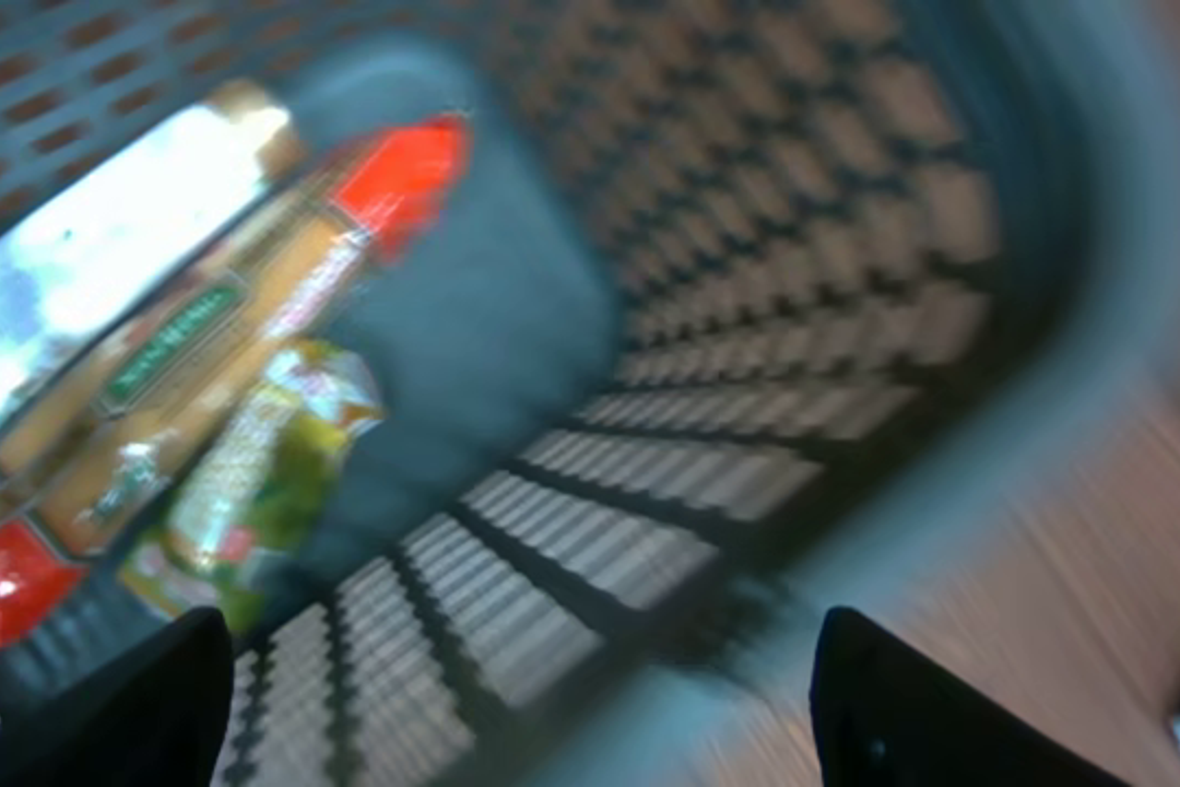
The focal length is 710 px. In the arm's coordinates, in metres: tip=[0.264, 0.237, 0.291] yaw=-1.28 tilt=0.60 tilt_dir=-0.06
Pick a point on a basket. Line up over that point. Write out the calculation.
Basket: at (735, 280)
Spot straight below the gripper: (383, 513)
Offset right in the image ≈ 0.139 m
Offset up in the image ≈ 0.105 m
Image right, in the arm's axes = (cos(yaw), sin(yaw)) = (cos(-1.28), sin(-1.28)) = (0.287, -0.958)
Image up, in the arm's axes = (-sin(yaw), cos(yaw)) = (0.958, 0.287)
Move = offset right * image right + offset up * image up = 0.139 * (0.287, -0.958) + 0.105 * (0.958, 0.287) = (0.140, -0.103) m
New position = tip + move = (0.264, 0.237) + (0.140, -0.103) = (0.404, 0.134) m
Distance to move = sqrt(0.140^2 + (-0.103)^2) = 0.174 m
Lined up before the move (within 0.02 m)? 0.174 >= 0.02, so no
